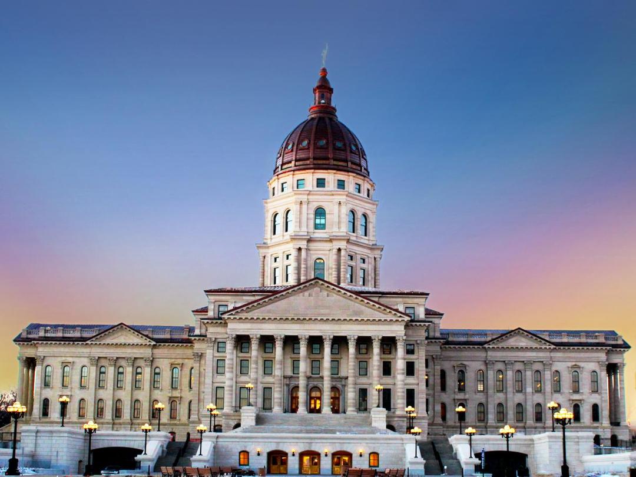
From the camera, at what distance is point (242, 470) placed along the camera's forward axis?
73.3 metres

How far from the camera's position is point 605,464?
234 ft

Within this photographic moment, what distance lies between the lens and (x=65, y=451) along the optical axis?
76312 mm

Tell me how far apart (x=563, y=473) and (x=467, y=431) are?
56.6 feet

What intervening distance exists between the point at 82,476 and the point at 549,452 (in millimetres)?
36963

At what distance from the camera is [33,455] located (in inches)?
3007

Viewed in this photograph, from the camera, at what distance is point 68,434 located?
77.2 meters

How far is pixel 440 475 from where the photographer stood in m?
77.1

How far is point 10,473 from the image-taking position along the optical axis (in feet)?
193

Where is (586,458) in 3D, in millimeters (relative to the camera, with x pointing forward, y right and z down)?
(75750, 20996, 17179)

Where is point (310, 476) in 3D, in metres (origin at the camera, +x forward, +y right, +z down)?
(75.56, -0.62, 18.56)

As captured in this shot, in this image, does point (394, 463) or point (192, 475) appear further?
point (394, 463)

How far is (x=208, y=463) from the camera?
77312 mm

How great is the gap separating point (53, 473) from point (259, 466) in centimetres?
1642

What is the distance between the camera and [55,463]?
75938mm

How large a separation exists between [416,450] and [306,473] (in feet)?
30.6

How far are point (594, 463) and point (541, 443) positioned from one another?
5744 mm

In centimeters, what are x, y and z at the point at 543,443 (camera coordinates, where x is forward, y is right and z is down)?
(7831, 1824, 1652)

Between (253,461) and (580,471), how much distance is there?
85.7 ft
